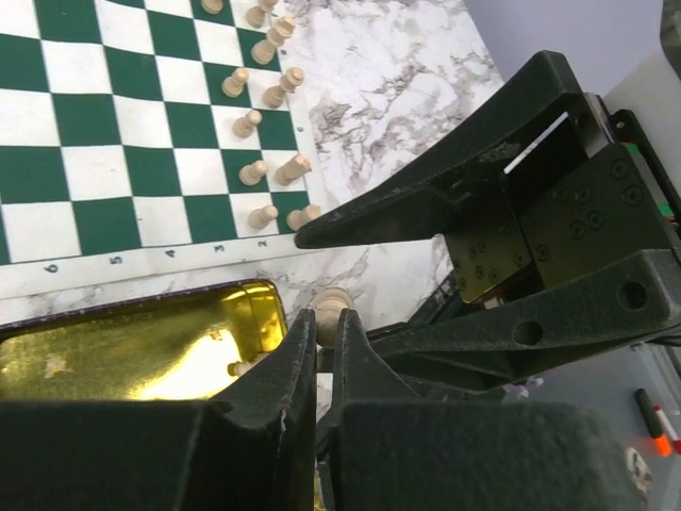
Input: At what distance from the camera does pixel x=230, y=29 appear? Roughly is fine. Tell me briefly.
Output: Somewhere near 40 cm.
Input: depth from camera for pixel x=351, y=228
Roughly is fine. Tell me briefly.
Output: 20 cm or so.
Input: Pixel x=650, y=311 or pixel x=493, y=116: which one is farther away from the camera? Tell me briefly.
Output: Pixel x=493, y=116.
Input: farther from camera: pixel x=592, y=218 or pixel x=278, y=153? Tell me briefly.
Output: Pixel x=278, y=153 lies farther out.
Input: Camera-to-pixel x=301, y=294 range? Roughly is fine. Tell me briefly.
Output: Estimated at 39 cm.
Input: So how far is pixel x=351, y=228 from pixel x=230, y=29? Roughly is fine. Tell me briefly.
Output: Around 29 cm.
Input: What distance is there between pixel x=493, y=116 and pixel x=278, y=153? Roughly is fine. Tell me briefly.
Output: Best guess: 26 cm.
